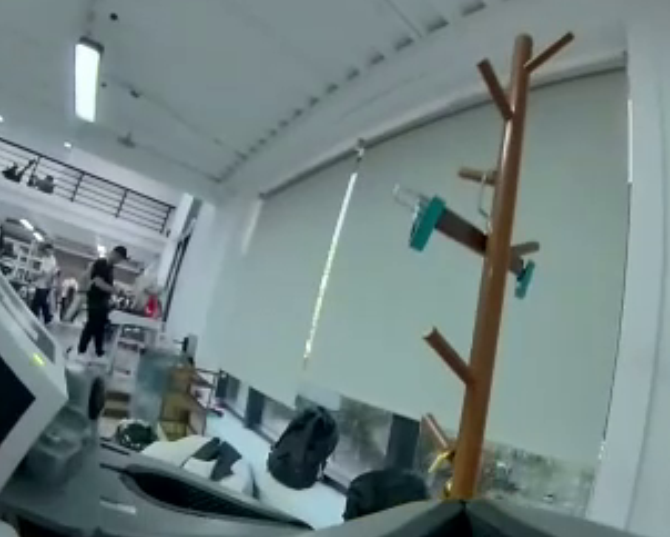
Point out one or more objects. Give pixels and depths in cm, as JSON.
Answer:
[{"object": "stand", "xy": [493, 269], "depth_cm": 38.7}]

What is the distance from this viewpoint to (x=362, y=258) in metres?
1.914

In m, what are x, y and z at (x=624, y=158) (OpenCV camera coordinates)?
(0.968, -0.456, 0.886)

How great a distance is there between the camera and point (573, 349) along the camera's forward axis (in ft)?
2.698

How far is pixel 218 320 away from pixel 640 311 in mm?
3558

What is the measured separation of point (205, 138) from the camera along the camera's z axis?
3.628 meters

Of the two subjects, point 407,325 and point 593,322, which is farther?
point 407,325

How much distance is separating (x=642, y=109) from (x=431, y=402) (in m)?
1.310

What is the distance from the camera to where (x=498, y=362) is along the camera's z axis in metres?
1.032

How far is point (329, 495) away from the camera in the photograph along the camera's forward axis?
154.6 centimetres

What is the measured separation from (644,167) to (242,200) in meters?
3.714

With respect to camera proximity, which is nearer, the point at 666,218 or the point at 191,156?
the point at 666,218

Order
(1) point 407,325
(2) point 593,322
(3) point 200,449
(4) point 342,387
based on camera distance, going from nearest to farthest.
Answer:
1. (2) point 593,322
2. (1) point 407,325
3. (4) point 342,387
4. (3) point 200,449

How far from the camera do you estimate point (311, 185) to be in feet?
9.415

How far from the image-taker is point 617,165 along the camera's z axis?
900 millimetres

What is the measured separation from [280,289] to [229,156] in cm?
201.9

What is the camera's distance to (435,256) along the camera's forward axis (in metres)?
1.460

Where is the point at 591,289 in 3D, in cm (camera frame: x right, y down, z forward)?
(79.0, 3.7, 84.0)
